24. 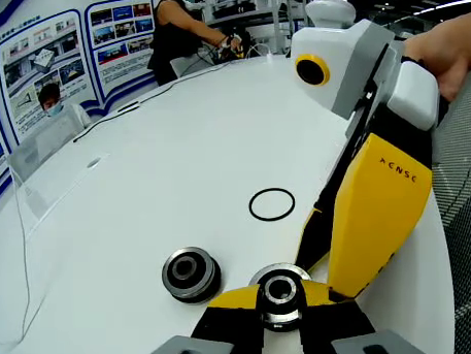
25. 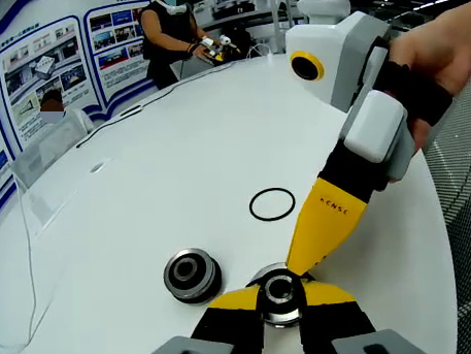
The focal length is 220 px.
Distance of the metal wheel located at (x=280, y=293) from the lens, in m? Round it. It's roughly 0.12m from the lens.
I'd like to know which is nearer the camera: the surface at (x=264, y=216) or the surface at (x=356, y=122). The surface at (x=356, y=122) is the nearer one.
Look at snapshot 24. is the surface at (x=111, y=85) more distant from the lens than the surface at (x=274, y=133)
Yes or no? yes
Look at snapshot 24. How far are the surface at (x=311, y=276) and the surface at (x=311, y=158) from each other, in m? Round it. Somewhere around 0.15m.
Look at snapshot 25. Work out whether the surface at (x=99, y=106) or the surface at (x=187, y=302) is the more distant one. Farther: the surface at (x=99, y=106)
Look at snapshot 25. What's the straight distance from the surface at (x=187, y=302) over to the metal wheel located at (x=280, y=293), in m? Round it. 0.07m or so.
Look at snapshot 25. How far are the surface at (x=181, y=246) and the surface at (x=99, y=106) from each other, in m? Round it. I'd say 2.32m.
